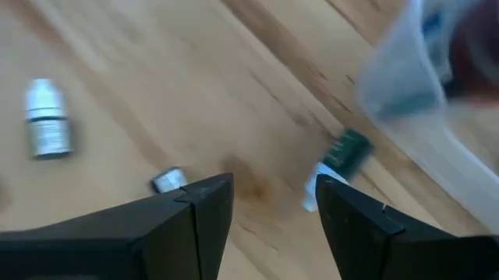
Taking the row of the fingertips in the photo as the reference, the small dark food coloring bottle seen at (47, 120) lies above it.
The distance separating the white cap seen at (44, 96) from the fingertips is 14.9cm.
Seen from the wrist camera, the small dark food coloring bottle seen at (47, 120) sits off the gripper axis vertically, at 1.5cm up.
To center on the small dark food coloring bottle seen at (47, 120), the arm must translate left.
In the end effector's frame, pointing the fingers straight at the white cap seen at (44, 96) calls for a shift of 13.6cm left and 2.8cm up.
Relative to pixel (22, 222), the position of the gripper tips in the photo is higher.
